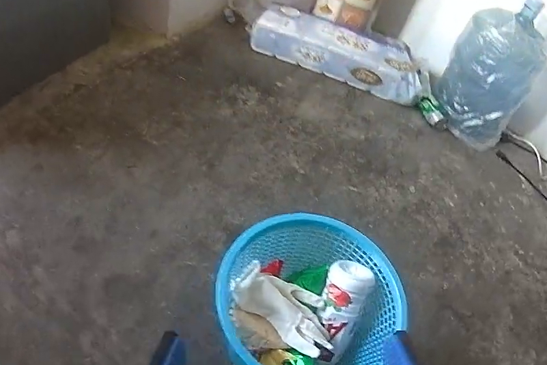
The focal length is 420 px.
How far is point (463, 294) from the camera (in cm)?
85.5
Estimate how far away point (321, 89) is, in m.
1.112
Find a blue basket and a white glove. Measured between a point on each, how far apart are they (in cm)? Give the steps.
Blue basket: at (300, 238), depth ≈ 60.8 cm
White glove: at (270, 297), depth ≈ 56.6 cm
Difference in the image plane ≈ 9.0 cm
Depth difference = 60.8 - 56.6 = 4.2 cm
Straight-line distance = √(difference in the image plane² + depth difference²) = √(9.0² + 4.2²) = 9.9 cm
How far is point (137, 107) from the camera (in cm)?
91.3
